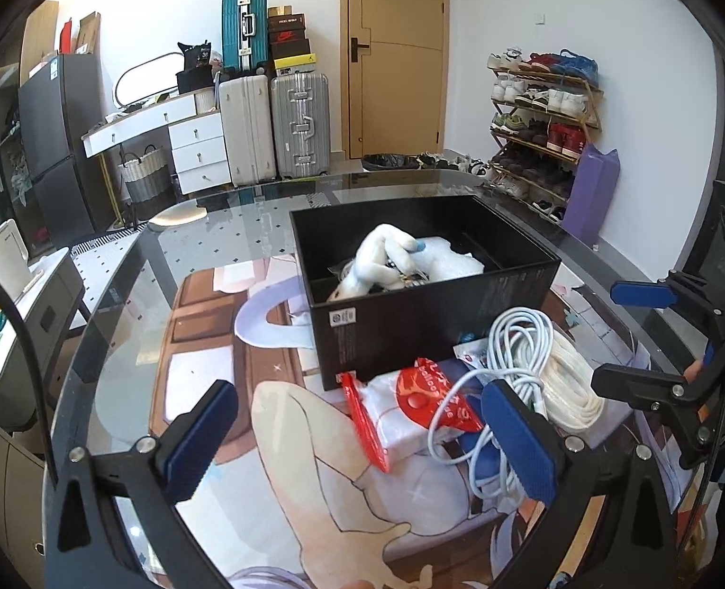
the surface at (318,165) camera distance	1.7 metres
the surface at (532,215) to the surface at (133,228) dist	2.1 metres
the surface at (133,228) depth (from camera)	1.4 metres
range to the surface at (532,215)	0.4 metres
